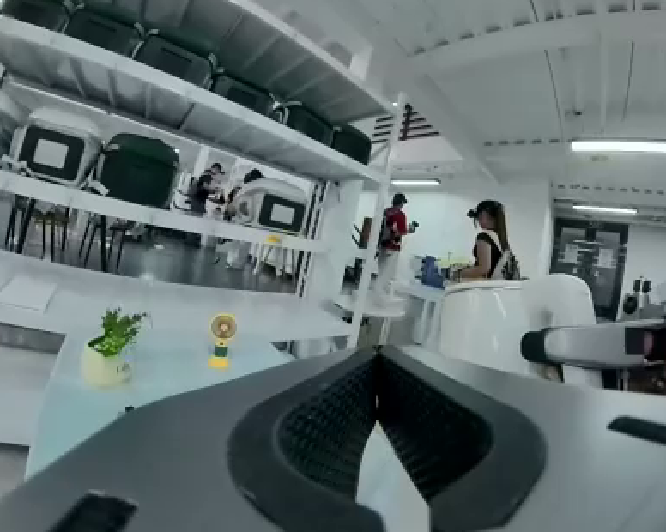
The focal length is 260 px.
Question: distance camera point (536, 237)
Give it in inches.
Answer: Point (536, 237) lies at roughly 143.6 inches from the camera.

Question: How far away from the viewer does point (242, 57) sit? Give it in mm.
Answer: Along the camera's viewing axis, point (242, 57) is 1068 millimeters out.

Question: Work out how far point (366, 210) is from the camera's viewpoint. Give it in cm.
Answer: From the viewpoint of this photo, point (366, 210) is 511.5 centimeters away.

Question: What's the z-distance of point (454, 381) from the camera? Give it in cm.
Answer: From the lens, point (454, 381) is about 8.0 centimeters away.

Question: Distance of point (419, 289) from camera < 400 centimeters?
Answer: yes

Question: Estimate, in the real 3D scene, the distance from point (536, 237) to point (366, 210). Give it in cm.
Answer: A straight line from point (536, 237) to point (366, 210) would be 327.4 centimeters long.

